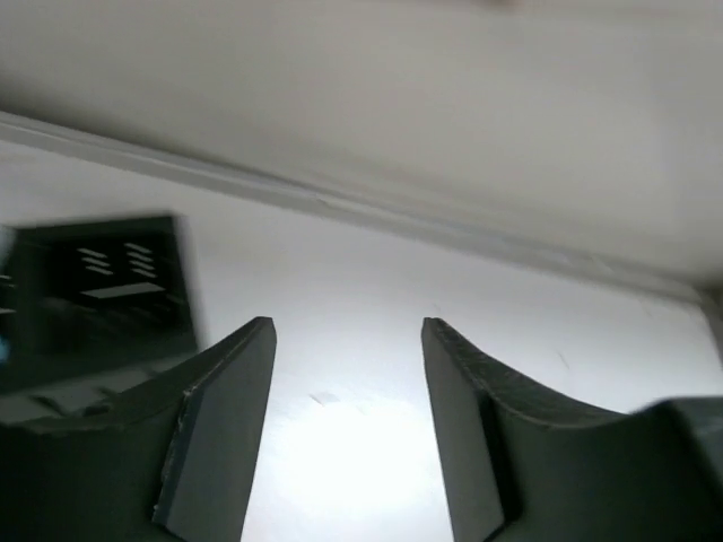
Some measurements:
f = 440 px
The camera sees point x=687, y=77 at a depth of 356 mm.
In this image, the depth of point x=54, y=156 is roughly 440 mm.
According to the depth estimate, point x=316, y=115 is 440 mm from the camera.
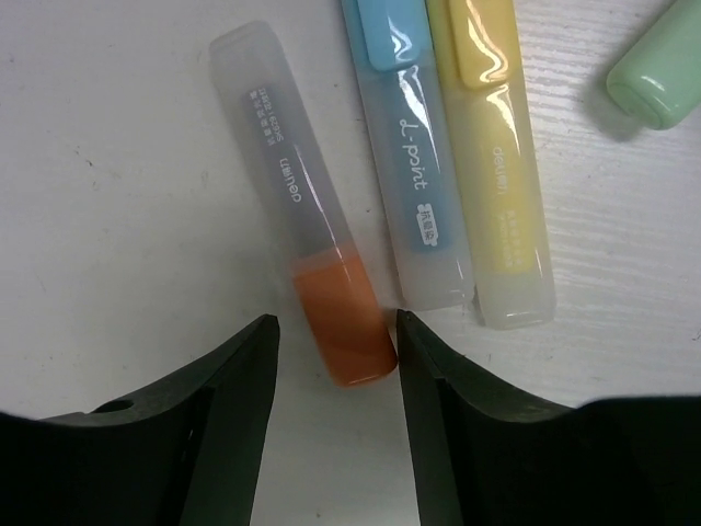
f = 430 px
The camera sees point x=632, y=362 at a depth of 143 mm.
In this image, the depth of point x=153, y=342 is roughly 162 mm.
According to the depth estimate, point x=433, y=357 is 100 mm from the camera.
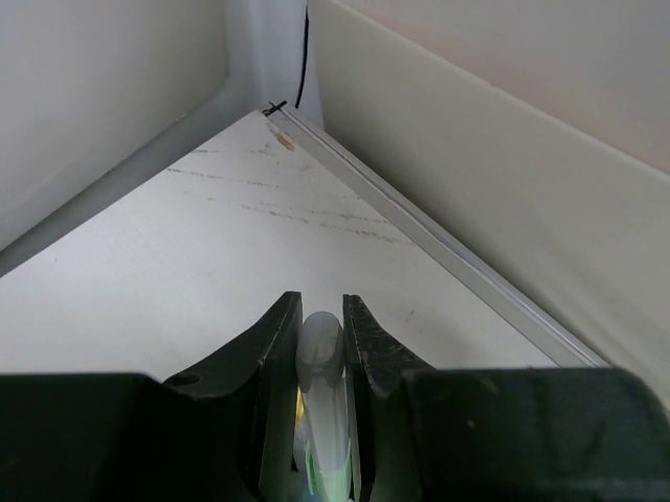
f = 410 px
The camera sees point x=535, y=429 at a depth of 31 mm.
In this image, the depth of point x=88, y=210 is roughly 468 mm.
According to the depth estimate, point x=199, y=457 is 38 mm from the camera.
